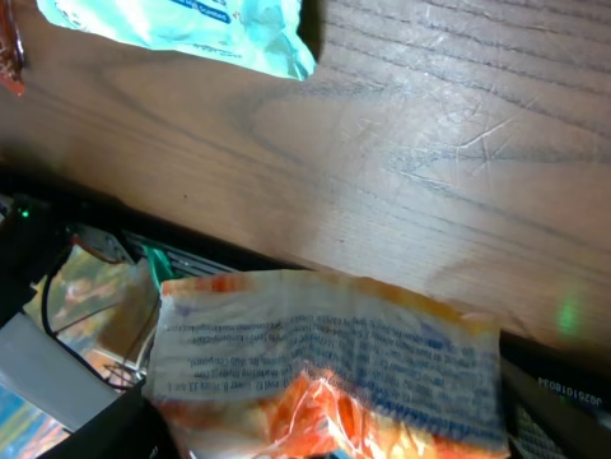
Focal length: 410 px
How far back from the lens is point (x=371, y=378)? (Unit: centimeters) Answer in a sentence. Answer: The distance between the lens and point (x=371, y=378) is 6.6 centimeters.
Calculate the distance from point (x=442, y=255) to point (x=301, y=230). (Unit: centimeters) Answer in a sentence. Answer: Measured in 3D, the distance from point (x=442, y=255) to point (x=301, y=230) is 10.2 centimeters.
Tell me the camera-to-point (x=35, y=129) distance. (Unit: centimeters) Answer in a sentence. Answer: Measured from the camera, point (x=35, y=129) is 33.9 centimeters away.
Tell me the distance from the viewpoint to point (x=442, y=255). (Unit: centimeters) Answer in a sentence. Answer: In this image, the depth of point (x=442, y=255) is roughly 26.3 centimeters.
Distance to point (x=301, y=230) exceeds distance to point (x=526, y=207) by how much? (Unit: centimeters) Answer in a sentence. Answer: Seen from the camera, point (x=301, y=230) lies further off than point (x=526, y=207) by about 10.3 centimeters.
